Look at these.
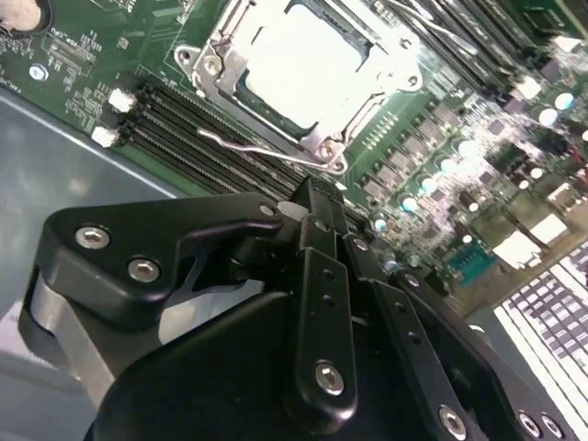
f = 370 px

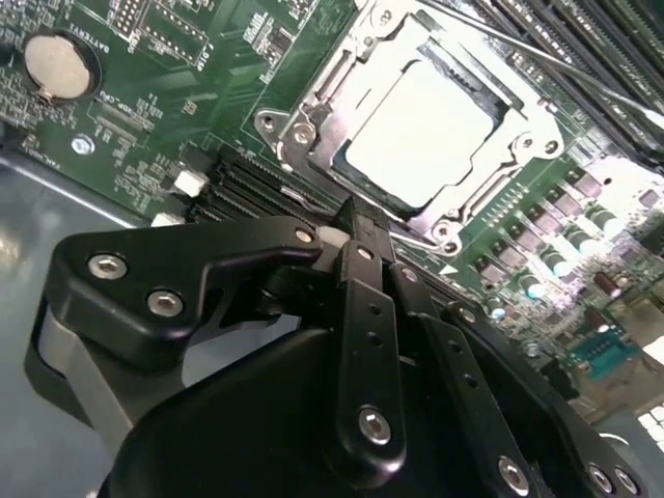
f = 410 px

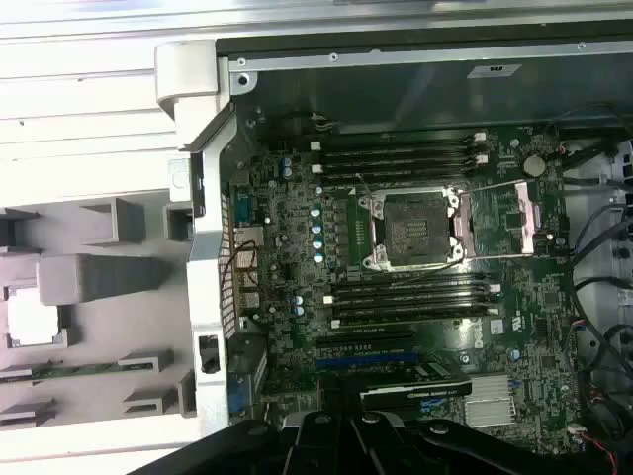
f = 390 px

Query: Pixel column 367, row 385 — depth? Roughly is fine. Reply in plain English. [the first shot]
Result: The depth is 7 cm.
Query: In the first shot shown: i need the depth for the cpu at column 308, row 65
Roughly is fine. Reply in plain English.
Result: That's 17 cm.
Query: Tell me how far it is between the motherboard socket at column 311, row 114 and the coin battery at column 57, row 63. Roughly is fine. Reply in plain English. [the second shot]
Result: About 9 cm apart.
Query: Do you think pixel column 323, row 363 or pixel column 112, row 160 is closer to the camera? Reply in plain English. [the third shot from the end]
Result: Pixel column 323, row 363 is in front.
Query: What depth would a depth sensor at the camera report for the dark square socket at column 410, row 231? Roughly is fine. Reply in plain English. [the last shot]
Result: I'd say 36 cm.
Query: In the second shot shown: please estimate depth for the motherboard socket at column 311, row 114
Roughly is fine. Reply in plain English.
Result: It's 15 cm away.
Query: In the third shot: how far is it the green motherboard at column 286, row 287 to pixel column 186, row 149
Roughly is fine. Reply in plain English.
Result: The distance is about 17 cm.
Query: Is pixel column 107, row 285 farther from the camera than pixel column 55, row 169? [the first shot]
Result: no
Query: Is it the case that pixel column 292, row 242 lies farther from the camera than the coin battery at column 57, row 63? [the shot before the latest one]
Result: no
